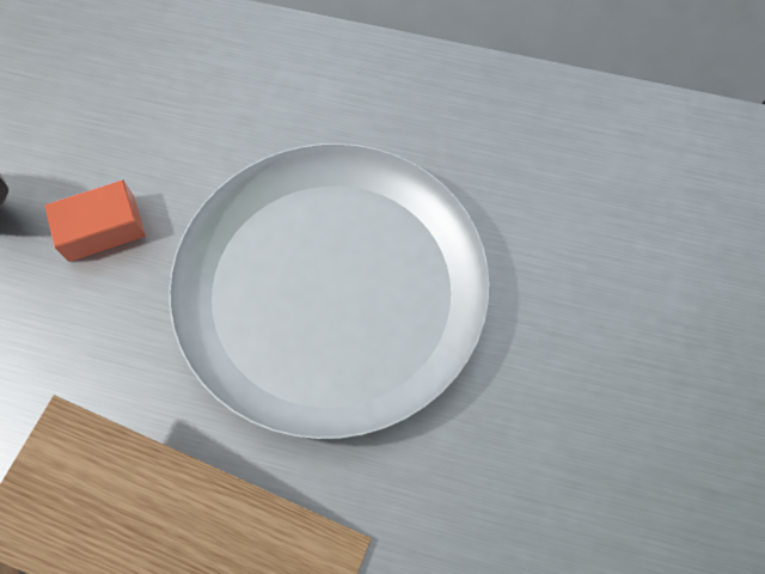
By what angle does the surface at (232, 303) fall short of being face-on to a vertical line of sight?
around 0 deg
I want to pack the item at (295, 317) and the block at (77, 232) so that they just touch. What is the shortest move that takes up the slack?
around 1.4 inches
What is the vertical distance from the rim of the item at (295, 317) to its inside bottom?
around 0.8 inches
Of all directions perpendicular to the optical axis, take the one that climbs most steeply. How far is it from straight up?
around 67 deg
